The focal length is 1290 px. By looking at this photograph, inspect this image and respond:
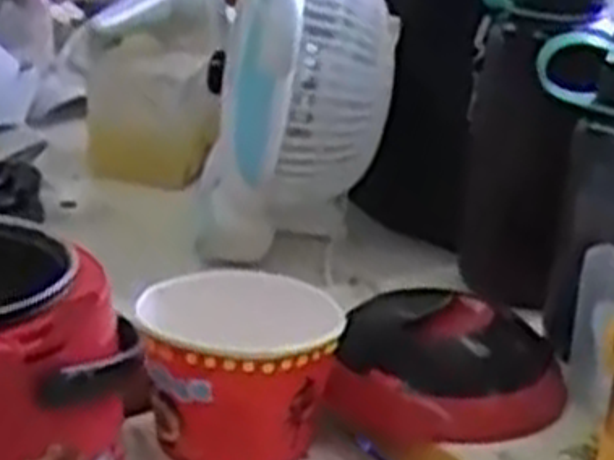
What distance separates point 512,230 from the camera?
1040mm

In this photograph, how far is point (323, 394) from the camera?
2.702ft

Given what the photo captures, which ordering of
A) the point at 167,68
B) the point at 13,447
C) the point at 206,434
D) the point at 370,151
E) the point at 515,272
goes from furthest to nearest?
1. the point at 167,68
2. the point at 370,151
3. the point at 515,272
4. the point at 206,434
5. the point at 13,447

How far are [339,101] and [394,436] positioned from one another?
36.6cm

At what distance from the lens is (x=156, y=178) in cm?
131.1

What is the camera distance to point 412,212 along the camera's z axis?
1222 mm

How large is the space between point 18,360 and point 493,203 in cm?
51.8

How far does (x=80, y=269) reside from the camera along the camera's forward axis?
68.4 cm

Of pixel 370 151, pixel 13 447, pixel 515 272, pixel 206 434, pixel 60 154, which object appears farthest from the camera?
pixel 60 154

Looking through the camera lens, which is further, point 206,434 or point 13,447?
point 206,434

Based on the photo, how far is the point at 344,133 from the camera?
1125 millimetres

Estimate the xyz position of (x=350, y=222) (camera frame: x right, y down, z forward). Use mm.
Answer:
(39, -7, 1175)

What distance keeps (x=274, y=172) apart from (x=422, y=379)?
0.28 m

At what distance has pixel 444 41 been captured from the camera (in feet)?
3.86

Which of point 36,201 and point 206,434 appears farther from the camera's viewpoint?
point 36,201

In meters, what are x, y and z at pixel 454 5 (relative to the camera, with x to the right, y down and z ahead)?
(0.132, -0.202, 1.176)

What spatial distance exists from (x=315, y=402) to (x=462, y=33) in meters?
0.49

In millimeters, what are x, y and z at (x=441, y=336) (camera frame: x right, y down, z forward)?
(90, 71, 870)

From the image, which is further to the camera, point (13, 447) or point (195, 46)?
point (195, 46)

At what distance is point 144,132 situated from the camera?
4.308ft

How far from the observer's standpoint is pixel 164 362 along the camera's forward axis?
789 mm

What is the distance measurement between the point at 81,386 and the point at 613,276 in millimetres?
379
